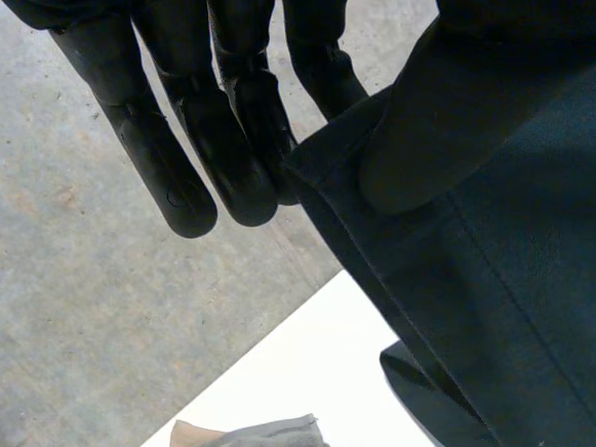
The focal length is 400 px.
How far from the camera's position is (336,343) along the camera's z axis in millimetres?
586

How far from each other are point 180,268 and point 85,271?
0.492 feet

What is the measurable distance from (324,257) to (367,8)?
522 millimetres

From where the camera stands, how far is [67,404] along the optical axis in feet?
2.134

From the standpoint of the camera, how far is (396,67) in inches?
33.91

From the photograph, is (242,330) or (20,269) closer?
(20,269)

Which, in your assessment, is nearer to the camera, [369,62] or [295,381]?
[295,381]

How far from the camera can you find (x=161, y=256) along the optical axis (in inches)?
27.53

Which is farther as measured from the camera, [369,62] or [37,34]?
[369,62]

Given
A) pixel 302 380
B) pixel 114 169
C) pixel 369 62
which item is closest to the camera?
pixel 302 380

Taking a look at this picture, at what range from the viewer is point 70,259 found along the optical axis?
0.649 metres

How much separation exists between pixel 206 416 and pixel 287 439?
33.8 centimetres

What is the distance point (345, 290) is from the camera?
72.4 cm

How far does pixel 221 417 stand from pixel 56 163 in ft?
1.562

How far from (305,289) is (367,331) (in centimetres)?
24.6

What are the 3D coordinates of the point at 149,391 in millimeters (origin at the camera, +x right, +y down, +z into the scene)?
(-259, 293, 695)

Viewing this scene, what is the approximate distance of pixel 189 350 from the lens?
718 millimetres

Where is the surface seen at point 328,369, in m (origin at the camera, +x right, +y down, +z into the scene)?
(0.042, 0.199, 0.542)

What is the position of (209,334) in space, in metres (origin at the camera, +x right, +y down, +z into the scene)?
(-0.161, 0.203, 0.731)

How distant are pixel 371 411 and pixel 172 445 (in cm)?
27.1

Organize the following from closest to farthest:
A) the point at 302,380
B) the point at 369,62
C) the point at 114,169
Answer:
the point at 302,380 < the point at 114,169 < the point at 369,62

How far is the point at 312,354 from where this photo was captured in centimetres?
60.6

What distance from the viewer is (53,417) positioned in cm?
64.4
